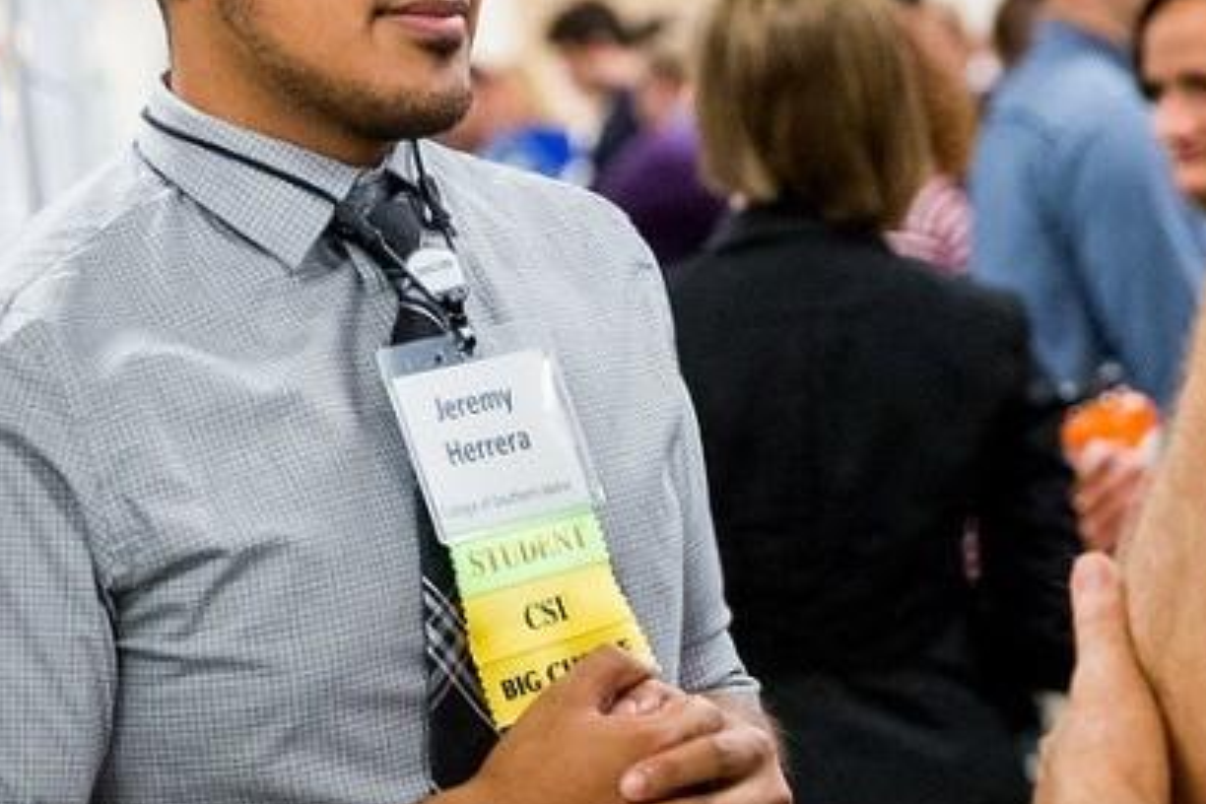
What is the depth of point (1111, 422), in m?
2.383
